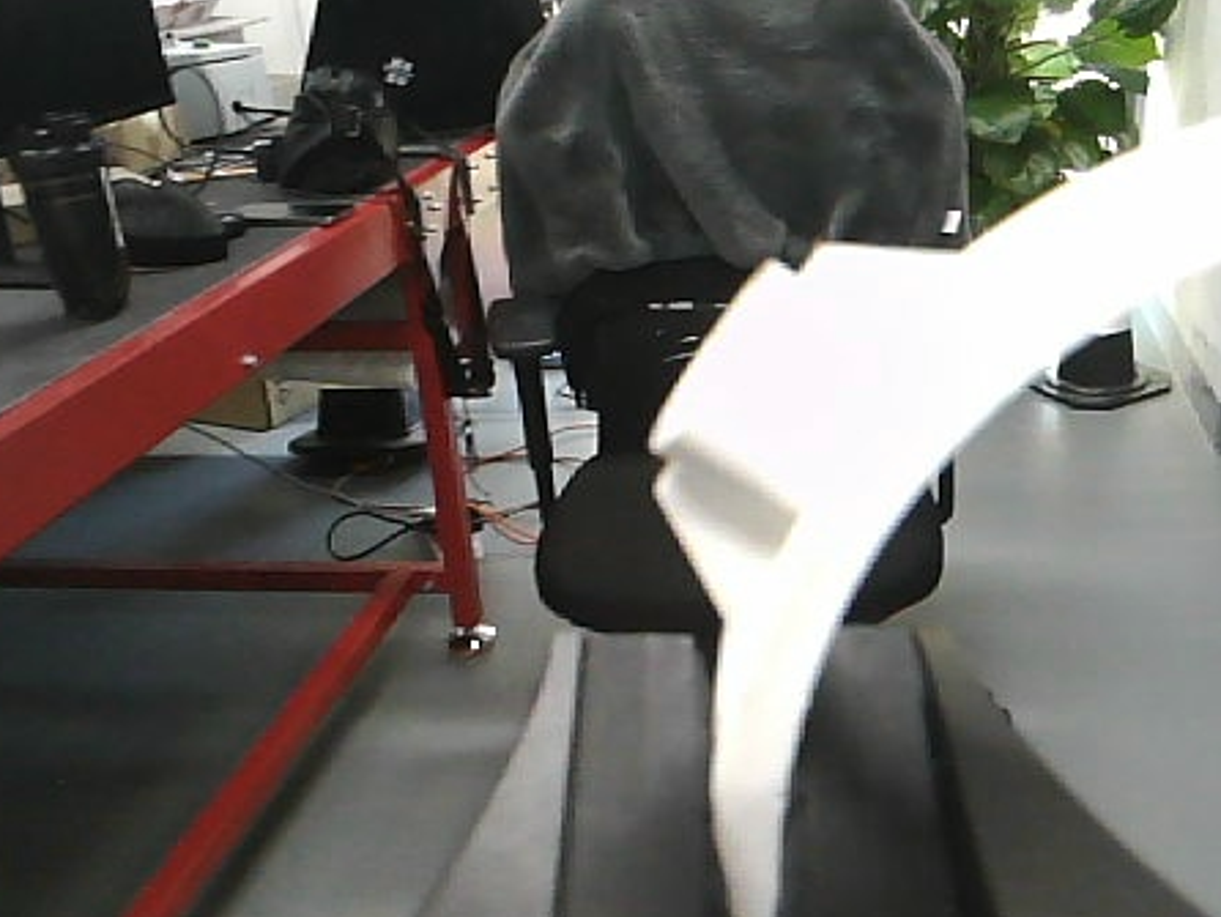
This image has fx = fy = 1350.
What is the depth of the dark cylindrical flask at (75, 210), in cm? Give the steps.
True size ≈ 20.7 cm
Endpoints: (45, 117), (109, 315)
Size in pixels = sqrt((109 - 45)^2 + (315 - 117)^2) = 208 px
Distance from the camera = focal length * true size / size in pixels = 1350 * 20.7 / 208 = 134.4 cm
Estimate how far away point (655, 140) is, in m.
1.81
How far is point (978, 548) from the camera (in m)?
2.33
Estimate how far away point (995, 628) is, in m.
2.11
